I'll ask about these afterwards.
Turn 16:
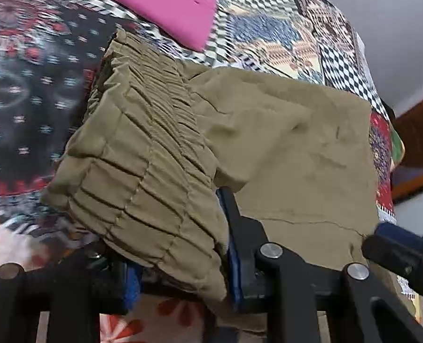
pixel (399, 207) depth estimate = 136.0 centimetres
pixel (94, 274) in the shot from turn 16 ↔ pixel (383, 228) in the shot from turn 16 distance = 22.0 centimetres
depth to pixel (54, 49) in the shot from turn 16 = 18.5 centimetres
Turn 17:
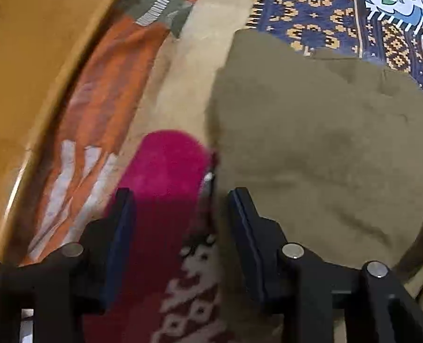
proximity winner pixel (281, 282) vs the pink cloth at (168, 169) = pixel (281, 282)
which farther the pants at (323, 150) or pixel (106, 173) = pixel (106, 173)
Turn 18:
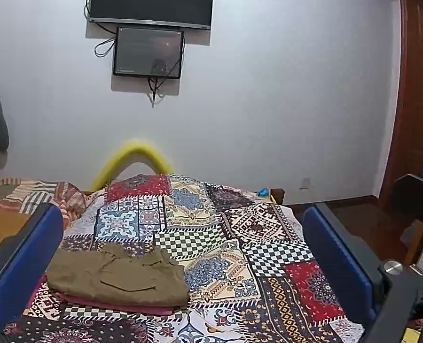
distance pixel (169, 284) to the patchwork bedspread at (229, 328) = 16.4 centimetres
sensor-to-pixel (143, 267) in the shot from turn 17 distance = 12.4 centimetres
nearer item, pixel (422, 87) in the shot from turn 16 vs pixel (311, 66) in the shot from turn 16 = pixel (311, 66) in the shot from turn 16
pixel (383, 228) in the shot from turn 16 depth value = 20.6 centimetres
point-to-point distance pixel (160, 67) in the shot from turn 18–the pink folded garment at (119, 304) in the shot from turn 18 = 136.1 centimetres
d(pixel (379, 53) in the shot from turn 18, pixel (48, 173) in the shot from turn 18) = 272.5 centimetres
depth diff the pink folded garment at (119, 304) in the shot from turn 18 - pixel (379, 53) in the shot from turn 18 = -149.2 centimetres
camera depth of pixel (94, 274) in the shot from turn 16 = 7.3 centimetres
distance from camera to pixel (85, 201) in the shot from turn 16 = 6.9 centimetres
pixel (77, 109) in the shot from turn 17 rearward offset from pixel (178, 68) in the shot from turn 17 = 2.9 centimetres
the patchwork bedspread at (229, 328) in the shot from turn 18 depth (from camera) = 50.4 centimetres
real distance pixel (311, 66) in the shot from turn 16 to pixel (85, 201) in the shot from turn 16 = 41.2 centimetres
